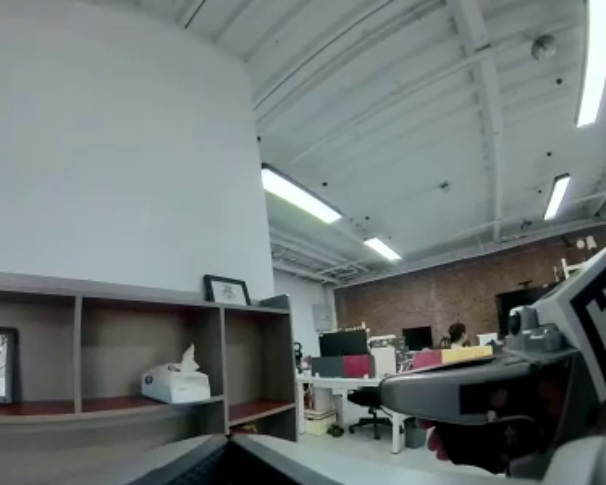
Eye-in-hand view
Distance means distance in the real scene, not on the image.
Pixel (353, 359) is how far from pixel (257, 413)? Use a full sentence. The estimated distance from pixel (353, 359) to pixel (257, 413) is 2.27 m.
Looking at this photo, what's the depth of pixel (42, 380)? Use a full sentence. The camera is separated from pixel (42, 380) by 0.24 m.
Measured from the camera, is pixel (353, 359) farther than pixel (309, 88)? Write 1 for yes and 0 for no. 1
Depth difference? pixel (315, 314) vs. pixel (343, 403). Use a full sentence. The difference in camera distance, pixel (315, 314) minus pixel (343, 403), is 1.53 m.
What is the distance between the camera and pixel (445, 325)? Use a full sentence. From where the picture was taken, pixel (445, 325) is about 4.54 m away.
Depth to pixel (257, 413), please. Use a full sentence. Seen from the camera, pixel (257, 413) lies at a depth of 0.51 m.
